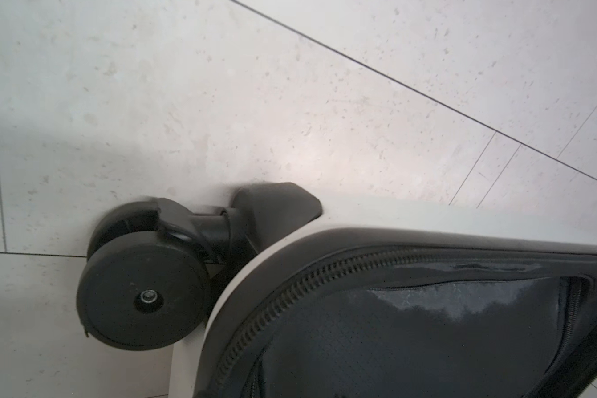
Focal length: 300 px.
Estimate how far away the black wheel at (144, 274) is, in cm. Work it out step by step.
Actual size ≈ 5.7 cm
Edge pixels: (144, 231), (144, 349)
Apparent size = 349 − 231 = 118 px
Depth = focal length × actual size / apparent size = 300 × 5.7 / 118 = 14.5 cm
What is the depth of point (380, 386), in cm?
18.9
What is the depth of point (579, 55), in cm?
21.5
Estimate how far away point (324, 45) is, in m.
0.154
